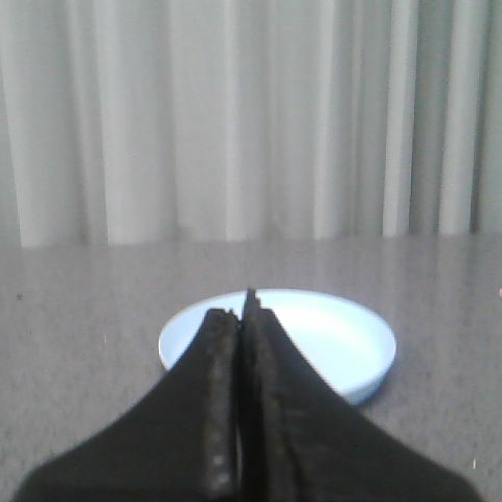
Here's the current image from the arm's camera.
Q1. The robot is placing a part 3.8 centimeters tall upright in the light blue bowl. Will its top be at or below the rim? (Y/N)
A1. N

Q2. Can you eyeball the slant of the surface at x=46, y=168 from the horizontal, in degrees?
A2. 87°

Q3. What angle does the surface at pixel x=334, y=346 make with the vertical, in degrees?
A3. 86°

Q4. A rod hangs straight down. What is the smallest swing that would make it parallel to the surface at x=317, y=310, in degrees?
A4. 51°

